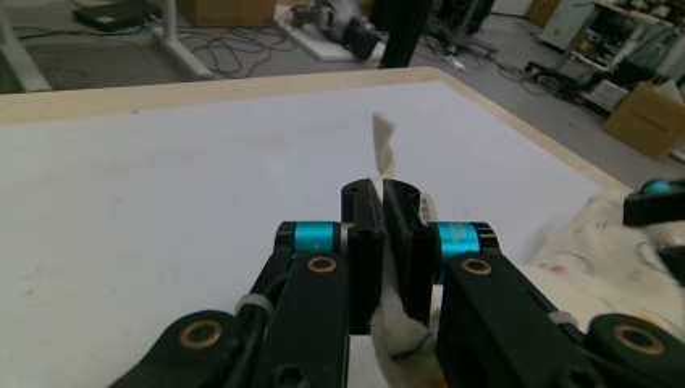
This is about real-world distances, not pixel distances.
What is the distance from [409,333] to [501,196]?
27.1cm

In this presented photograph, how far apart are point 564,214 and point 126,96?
1.320 ft

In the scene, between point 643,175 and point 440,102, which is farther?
point 643,175

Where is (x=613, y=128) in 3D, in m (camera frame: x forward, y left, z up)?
(2.576, -2.002, 0.485)

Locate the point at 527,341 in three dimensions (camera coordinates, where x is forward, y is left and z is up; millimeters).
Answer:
(52, -28, -22)

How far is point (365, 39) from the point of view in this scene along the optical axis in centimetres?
216.8

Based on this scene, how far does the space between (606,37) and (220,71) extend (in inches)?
148.09

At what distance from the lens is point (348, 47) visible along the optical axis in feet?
7.38

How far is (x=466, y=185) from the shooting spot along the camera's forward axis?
31.5cm

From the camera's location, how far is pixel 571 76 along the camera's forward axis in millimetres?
3146

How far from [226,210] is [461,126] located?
29.2cm

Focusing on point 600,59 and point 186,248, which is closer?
point 186,248

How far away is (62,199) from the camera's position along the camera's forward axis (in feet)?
0.64

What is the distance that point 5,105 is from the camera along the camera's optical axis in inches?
9.88

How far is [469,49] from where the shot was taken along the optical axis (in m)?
3.14

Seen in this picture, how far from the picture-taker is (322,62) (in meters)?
2.11

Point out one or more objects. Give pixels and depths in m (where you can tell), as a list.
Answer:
- cloth [385,141]
- mat [162,177]: 0.226 m

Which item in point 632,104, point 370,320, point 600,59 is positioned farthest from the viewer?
point 600,59
